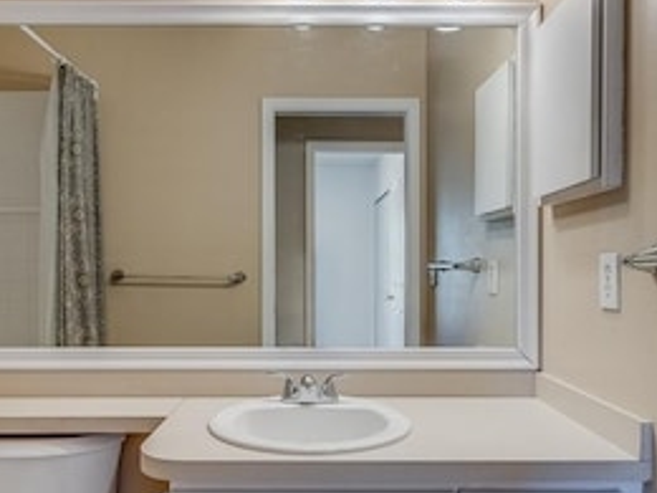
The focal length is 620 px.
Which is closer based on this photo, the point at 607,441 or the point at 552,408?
the point at 607,441

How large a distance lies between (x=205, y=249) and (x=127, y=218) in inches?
9.2

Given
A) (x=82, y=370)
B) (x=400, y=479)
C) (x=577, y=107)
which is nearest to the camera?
(x=400, y=479)

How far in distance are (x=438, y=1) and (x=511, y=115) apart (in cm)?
37

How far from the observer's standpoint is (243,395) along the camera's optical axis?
1.68 m

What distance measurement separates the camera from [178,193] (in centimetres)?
173

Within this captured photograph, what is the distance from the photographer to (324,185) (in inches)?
68.5

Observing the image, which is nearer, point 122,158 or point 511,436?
point 511,436

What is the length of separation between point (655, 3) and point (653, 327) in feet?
1.91

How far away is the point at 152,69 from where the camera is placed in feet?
5.69

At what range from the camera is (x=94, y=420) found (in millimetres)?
1456

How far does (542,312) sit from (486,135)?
51 centimetres

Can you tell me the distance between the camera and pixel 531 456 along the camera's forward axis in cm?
115

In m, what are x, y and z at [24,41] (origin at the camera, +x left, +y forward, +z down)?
(0.85, 1.73, -0.56)

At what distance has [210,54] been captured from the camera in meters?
1.74

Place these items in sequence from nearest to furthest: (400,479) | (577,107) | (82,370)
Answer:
(400,479) < (577,107) < (82,370)

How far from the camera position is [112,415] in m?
1.46

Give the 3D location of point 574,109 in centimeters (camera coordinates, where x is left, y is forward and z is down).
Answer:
(-51, 135, -28)

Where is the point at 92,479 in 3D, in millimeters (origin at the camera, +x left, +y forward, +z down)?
(590, 1486, 581)

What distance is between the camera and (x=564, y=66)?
1.41 metres

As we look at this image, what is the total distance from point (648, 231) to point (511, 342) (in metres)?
0.63

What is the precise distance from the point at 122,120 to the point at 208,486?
1058mm
